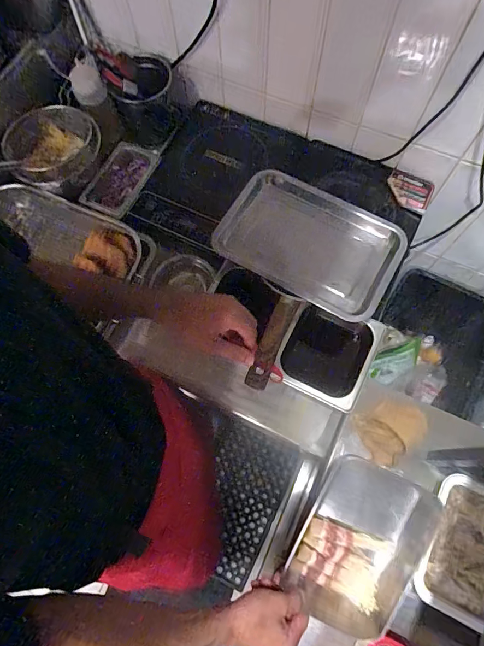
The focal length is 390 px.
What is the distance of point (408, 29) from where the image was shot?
0.624 meters

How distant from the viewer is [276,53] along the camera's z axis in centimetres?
78.1

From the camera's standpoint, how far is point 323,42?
71.3 cm

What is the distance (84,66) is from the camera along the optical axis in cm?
85.2

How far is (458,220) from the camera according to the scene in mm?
885

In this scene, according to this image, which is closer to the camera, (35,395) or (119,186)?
(35,395)

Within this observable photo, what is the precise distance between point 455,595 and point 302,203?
70.5 centimetres

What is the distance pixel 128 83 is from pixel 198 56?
17.9 cm

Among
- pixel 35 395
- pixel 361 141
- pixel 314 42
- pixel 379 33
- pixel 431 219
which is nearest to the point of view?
pixel 35 395

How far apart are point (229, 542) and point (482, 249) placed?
2.992 feet

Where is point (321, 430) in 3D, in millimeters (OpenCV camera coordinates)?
(145, 197, 715)

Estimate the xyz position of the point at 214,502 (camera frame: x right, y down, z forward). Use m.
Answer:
(-0.062, 0.413, 0.900)

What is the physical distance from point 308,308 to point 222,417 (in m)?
0.365

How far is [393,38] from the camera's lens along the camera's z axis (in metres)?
0.650

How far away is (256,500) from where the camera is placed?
2.980 feet

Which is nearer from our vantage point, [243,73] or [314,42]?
[314,42]

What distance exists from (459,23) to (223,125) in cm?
52.1

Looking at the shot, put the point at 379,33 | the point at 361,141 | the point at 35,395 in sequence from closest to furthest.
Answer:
the point at 35,395 < the point at 379,33 < the point at 361,141

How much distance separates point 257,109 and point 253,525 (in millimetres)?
951

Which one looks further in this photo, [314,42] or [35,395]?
[314,42]

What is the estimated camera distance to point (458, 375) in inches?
50.58

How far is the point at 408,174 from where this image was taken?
2.706 feet

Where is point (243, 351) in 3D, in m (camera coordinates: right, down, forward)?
(0.002, 0.041, 0.558)
